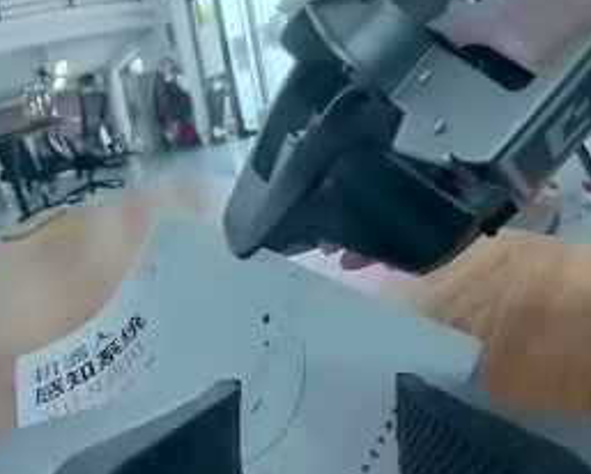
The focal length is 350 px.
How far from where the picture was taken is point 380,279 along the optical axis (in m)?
0.279

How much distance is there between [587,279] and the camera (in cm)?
21.2

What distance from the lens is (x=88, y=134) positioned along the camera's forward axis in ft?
8.846

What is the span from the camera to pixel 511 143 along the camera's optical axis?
9.2cm

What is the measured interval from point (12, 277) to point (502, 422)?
22.29 inches

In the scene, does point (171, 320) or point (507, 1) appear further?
point (171, 320)

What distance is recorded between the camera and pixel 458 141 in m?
0.104

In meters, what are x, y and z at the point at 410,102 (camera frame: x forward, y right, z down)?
(0.117, 0.042, -0.049)

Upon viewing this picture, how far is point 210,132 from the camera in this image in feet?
15.946

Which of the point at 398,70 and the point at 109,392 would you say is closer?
the point at 398,70

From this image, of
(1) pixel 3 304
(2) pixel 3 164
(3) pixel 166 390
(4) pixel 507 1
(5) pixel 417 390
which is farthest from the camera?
(2) pixel 3 164

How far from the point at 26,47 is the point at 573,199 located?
6.650m

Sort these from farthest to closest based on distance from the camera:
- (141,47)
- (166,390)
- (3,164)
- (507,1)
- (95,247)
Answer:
(141,47) > (3,164) > (95,247) > (166,390) > (507,1)

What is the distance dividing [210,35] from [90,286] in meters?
4.925

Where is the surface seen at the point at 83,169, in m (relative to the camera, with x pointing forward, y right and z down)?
(2.779, -1.861, -0.566)

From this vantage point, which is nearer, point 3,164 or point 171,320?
point 171,320

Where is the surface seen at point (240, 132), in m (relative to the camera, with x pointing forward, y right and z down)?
(4.546, -0.757, -1.409)

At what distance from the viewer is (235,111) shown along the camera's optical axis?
448.3 centimetres

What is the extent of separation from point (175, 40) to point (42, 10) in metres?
2.130

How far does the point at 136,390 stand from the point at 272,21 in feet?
13.575

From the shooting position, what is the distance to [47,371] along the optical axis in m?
0.221

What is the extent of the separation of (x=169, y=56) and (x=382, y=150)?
18.295 ft

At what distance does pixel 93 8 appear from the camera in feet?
14.080
